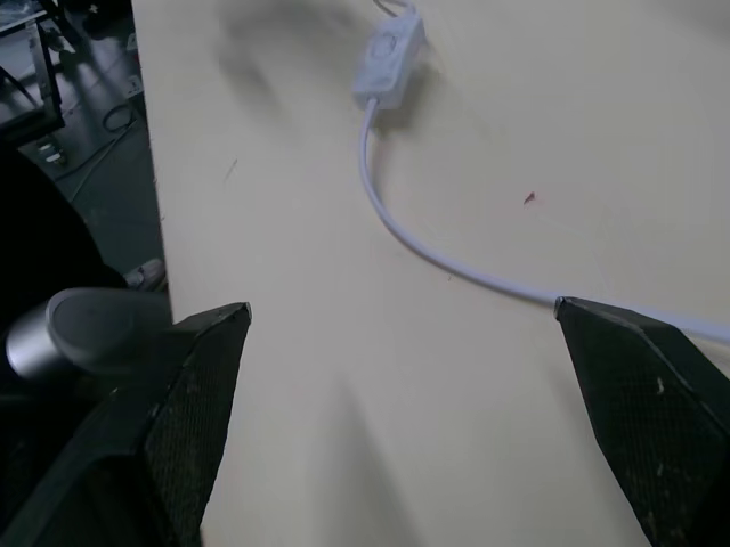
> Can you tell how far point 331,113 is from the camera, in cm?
25.0 cm
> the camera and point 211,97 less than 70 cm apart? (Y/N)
Y
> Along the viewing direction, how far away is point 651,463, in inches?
2.7 in
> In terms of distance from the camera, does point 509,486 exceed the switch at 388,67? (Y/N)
N
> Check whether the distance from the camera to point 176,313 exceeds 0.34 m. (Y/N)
N
